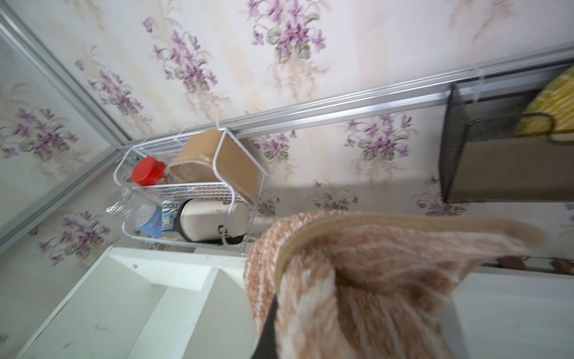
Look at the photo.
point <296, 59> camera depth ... 0.324 m
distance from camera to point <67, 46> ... 0.410 m
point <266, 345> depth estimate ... 0.060 m
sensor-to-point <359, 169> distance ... 0.428 m
